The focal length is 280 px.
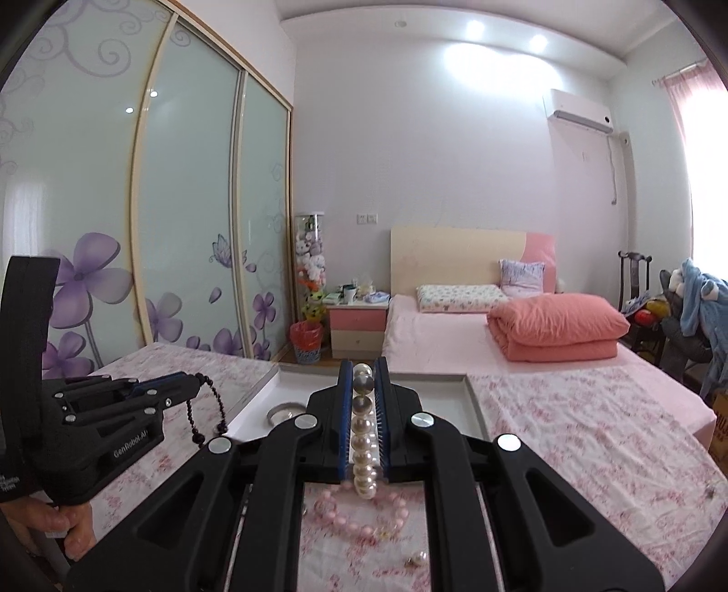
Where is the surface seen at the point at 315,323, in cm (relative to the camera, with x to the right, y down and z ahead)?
(-39.2, 22.2, 224.9)

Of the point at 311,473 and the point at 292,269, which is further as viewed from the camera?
the point at 292,269

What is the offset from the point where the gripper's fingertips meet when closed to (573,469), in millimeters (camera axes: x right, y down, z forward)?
(245, 168, 82)

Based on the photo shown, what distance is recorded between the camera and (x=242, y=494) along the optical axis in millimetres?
61

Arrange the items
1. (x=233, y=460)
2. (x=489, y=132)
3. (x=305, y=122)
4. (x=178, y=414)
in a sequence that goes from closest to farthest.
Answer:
1. (x=233, y=460)
2. (x=178, y=414)
3. (x=489, y=132)
4. (x=305, y=122)

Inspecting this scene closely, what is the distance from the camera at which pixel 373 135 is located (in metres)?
2.146

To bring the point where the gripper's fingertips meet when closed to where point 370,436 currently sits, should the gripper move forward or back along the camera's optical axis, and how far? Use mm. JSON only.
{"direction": "back", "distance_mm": 20}

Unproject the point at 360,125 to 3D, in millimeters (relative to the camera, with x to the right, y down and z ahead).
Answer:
(-26, -1482, 2140)

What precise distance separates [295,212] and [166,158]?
1.471 metres

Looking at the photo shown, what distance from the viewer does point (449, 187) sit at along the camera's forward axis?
2.153m

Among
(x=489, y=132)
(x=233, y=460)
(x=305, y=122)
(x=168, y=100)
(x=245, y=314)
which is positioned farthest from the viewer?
(x=305, y=122)

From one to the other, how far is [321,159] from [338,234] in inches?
27.42

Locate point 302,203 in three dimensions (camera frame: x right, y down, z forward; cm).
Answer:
(-53.7, -81.0, 235.4)

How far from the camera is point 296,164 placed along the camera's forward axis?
2286 millimetres

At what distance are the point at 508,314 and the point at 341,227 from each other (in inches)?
62.47

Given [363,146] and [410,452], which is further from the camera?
[363,146]

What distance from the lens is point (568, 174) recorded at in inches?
76.05

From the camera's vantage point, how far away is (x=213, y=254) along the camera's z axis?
4.605 feet

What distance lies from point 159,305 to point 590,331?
1945 millimetres

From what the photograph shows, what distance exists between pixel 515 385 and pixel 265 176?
6.773 feet

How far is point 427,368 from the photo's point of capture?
1139 millimetres

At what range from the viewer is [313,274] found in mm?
2250

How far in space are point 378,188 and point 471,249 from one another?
0.919 metres

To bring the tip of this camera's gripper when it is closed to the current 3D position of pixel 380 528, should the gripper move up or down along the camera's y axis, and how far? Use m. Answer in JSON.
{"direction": "down", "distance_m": 0.177}

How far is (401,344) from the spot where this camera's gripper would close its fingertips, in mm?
1300

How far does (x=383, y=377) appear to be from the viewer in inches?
4.05

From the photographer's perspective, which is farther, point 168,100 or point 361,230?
point 361,230
